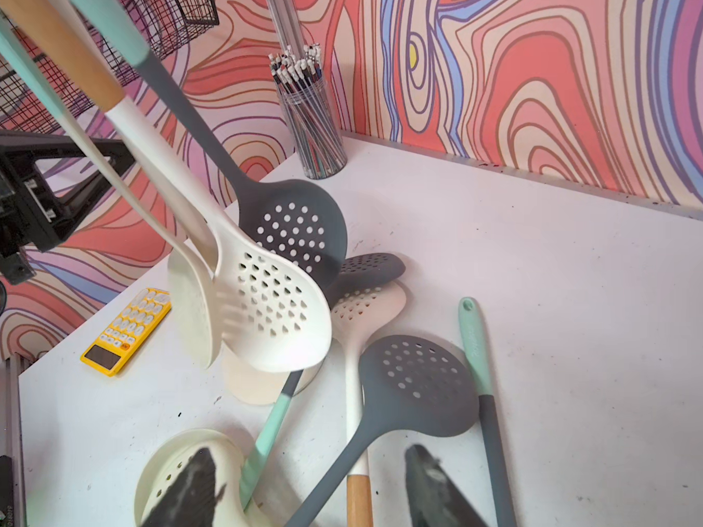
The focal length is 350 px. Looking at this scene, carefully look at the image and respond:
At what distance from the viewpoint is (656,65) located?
0.392m

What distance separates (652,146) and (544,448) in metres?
0.341

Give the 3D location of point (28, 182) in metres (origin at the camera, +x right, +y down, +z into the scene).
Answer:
(-0.202, -0.048, 0.194)

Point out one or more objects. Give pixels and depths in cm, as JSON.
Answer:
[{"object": "grey skimmer", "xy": [418, 383], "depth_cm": 30.3}]

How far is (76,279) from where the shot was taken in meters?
0.570

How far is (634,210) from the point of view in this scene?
43.5cm

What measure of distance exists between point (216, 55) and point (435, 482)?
0.714 meters

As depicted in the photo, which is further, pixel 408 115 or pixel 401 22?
pixel 408 115

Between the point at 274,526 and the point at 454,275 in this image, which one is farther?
the point at 454,275

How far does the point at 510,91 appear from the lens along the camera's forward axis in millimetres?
500

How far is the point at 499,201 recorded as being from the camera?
1.631 feet

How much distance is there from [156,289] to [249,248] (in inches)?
16.67

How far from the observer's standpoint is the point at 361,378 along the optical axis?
1.025 ft

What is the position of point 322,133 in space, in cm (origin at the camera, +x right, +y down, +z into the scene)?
(-5.4, -20.7, 59.5)

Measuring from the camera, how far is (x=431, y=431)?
28.1 centimetres

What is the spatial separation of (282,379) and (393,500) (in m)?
0.160

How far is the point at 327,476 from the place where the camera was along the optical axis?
26.9 cm

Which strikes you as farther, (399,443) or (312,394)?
(312,394)
